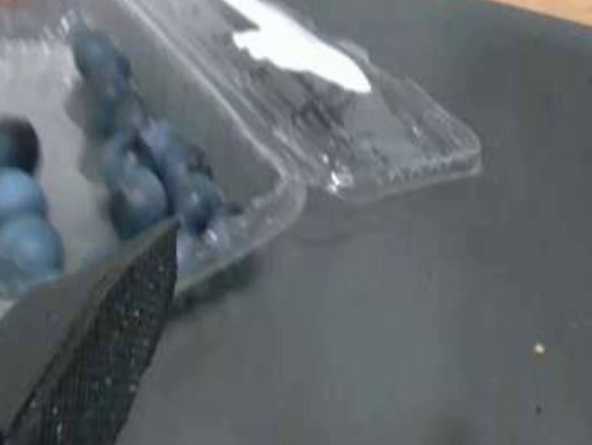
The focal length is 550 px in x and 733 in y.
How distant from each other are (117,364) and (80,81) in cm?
19.9

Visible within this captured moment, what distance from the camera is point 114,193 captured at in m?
0.20

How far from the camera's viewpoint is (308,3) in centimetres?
39.0

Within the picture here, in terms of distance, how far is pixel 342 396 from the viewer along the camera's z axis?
17.0 centimetres

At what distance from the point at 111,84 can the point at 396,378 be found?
15.8 centimetres

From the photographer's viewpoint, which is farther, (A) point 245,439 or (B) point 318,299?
(B) point 318,299

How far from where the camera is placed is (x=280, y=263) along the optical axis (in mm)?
209

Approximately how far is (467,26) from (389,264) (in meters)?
0.23

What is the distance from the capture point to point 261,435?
0.16 m

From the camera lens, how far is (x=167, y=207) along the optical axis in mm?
202

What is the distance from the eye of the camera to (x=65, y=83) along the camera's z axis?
0.28 metres

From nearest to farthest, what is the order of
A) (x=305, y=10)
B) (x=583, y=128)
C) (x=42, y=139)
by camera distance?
1. (x=42, y=139)
2. (x=583, y=128)
3. (x=305, y=10)

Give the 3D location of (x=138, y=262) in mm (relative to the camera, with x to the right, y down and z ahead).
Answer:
(-29, 6, 106)

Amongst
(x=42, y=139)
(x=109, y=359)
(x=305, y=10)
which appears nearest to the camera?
(x=109, y=359)

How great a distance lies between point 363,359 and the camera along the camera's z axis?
180 mm

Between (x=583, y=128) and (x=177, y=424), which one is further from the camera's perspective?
(x=583, y=128)

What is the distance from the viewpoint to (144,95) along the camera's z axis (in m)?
0.26

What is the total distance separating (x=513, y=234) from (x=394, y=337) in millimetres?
78

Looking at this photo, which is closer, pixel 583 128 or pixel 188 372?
pixel 188 372

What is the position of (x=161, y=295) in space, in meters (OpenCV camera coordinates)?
(-0.027, 0.011, 0.117)

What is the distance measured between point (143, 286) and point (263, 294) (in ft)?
0.30

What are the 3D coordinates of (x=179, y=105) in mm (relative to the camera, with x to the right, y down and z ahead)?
(-48, -37, 238)

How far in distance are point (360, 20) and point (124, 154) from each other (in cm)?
21.5
